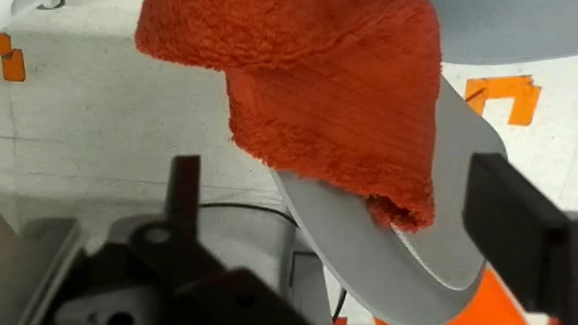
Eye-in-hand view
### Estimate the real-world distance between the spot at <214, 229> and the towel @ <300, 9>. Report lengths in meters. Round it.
1.2 meters

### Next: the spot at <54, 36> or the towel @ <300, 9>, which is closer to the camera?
The towel @ <300, 9>

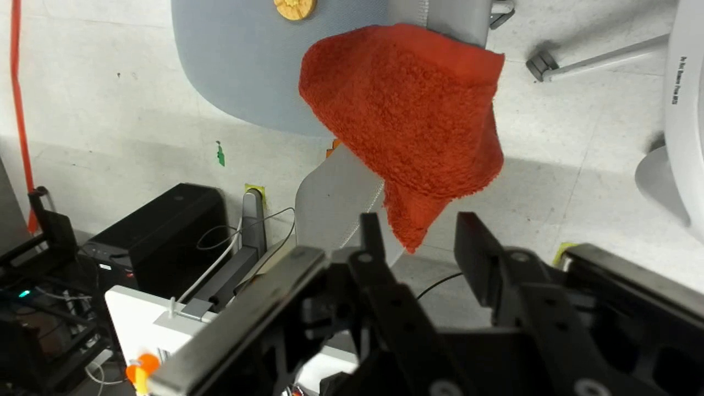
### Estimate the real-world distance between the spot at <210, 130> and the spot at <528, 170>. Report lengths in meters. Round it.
1.0 meters

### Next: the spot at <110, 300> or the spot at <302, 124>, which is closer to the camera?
The spot at <302, 124>

